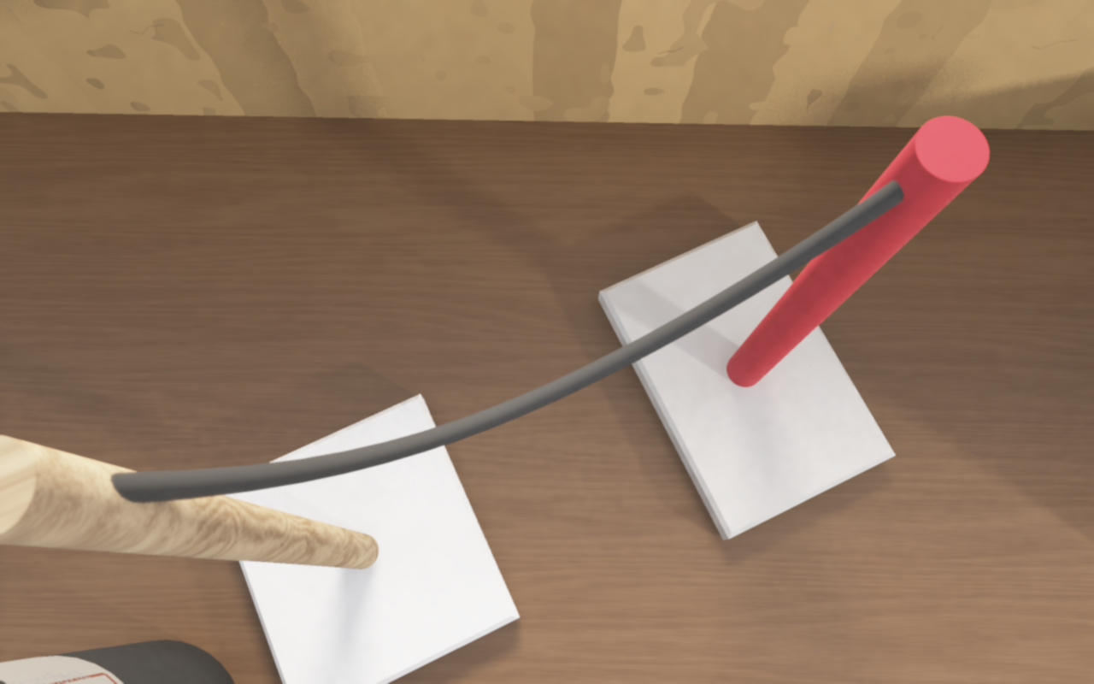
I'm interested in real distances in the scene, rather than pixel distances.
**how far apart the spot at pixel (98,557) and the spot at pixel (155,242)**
Approximately 149 millimetres.

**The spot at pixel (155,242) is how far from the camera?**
Roughly 401 millimetres.

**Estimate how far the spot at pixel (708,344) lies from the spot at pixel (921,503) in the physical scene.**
Approximately 118 millimetres.

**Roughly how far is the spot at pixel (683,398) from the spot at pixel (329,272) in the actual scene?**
It's about 179 millimetres.

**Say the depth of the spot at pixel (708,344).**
The camera is 372 millimetres from the spot at pixel (708,344).

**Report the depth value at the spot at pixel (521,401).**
221 millimetres.

